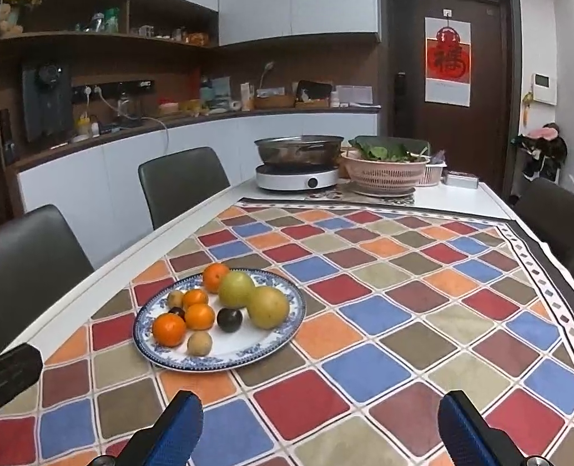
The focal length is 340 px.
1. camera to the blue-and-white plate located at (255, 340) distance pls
36.2 cm
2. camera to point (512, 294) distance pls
42.1 cm
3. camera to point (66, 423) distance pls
25.4 cm
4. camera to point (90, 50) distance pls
136.5 cm
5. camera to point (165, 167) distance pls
105.9 cm
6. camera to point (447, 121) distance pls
218.5 cm
